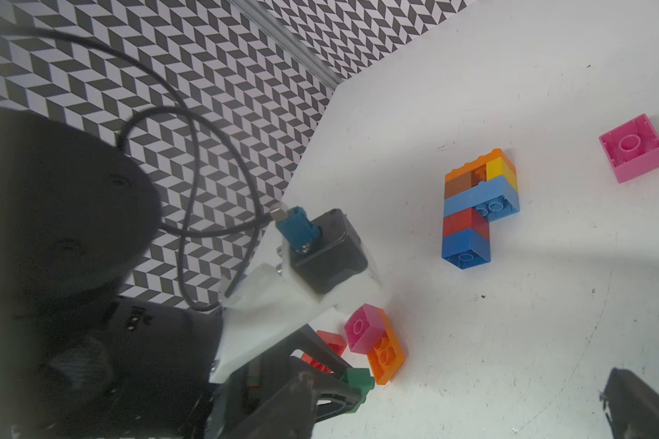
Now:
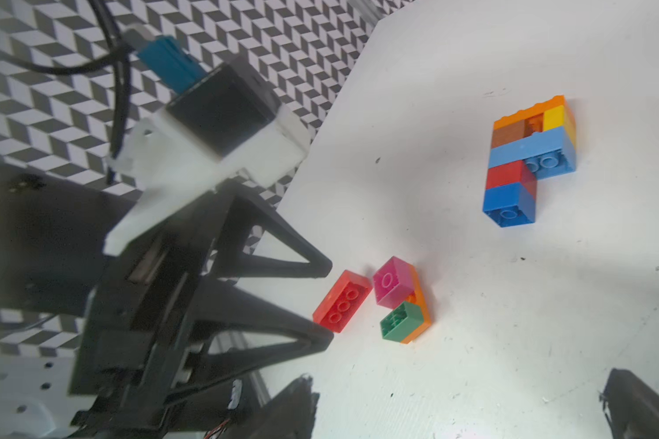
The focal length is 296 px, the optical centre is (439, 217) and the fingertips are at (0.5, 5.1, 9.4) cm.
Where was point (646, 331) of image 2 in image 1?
[591, 348]
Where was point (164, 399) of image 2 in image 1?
out of view
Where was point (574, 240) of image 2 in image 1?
[524, 274]
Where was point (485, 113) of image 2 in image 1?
[440, 165]
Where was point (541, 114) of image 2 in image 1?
[484, 166]
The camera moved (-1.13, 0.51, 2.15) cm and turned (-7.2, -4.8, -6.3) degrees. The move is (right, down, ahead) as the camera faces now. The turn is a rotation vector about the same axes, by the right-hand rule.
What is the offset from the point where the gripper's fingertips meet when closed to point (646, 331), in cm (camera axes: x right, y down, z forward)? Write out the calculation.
Same point in image 1: (591, 348)
Lens distortion: small
With the camera's turn undone = (591, 348) rotated by (7.2, 4.8, 6.3) degrees = (602, 327)
Parallax in x = 602 - 646 = -44 px
Pixels from centre = 602 - 439 = 163 px
Depth = (focal length · move right - pixels from centre · move ahead) / parallax = (296 · (-1.13) - 163 · 2.15) / (-44) = (-334.48 - 350.45) / (-44) = -684.93 / (-44) = 15.6 cm
Right of the camera ≈ 10.9 cm
Down from the camera ≈ 5.5 cm
From the fingertips = (right, down, depth) - fingertips = (10.9, 5.5, 15.6) - (0.5, 5.1, 9.4) = (10.4, 0.4, 6.2) cm
Between the fingers? no
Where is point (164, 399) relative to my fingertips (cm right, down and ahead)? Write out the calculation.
Same point in image 1: out of view, so can't triangulate
Depth by eye ≈ 13.7 cm
Right of the camera ≈ -12.9 cm
Down from the camera ≈ 7.9 cm
From the fingertips = (right, down, depth) - fingertips = (-12.9, 7.9, 13.7) - (0.5, 5.1, 9.4) = (-13.4, 2.8, 4.3) cm
Between the fingers? no
